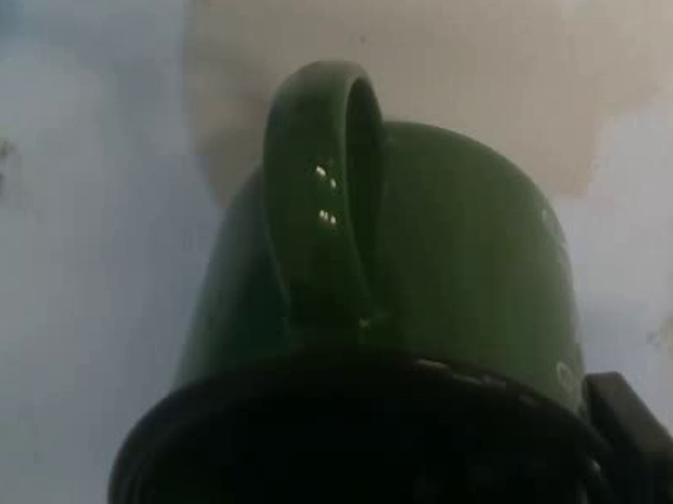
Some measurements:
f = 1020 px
[INFO] the point at (x=208, y=189) distance to camera: 258 millimeters
[INFO] the brownish stain @ (x=532, y=10) z-depth: 236 millimeters
[INFO] the point at (x=623, y=88) to the brownish stain @ (x=532, y=10) dist: 29 millimeters
[INFO] the point at (x=382, y=56) depth estimate: 243 millimeters
[INFO] the point at (x=623, y=88) depth value: 239 millimeters
[INFO] the point at (x=257, y=12)–the point at (x=260, y=73) distance: 14 millimeters
[INFO] the point at (x=208, y=189)–the point at (x=382, y=56) distance: 55 millimeters
[INFO] the point at (x=393, y=7) z-depth: 239 millimeters
